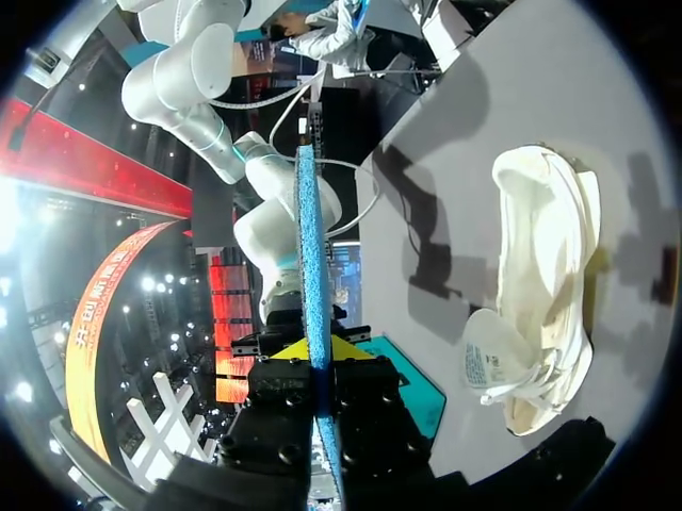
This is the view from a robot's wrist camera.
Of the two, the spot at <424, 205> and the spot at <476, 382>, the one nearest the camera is the spot at <476, 382>.
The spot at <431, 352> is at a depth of 16.2 inches.
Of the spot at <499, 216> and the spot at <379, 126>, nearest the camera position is the spot at <499, 216>.
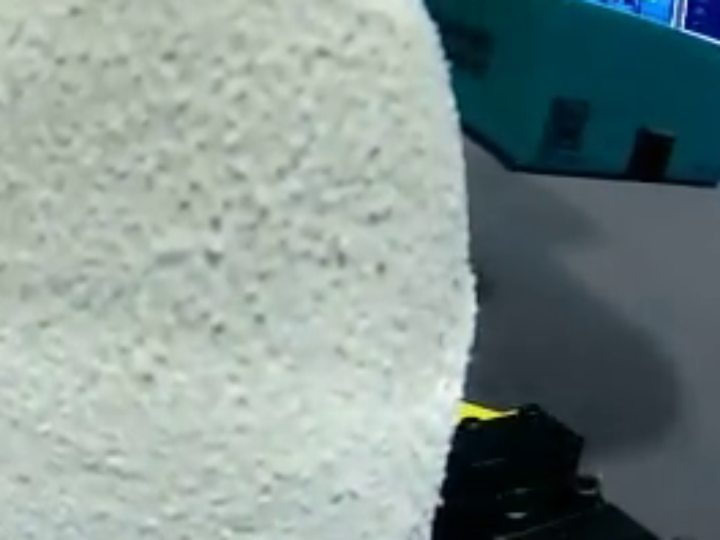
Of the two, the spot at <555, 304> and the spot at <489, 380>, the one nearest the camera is the spot at <489, 380>.
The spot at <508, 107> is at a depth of 18.0 inches.
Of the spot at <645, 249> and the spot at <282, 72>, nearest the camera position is the spot at <282, 72>.
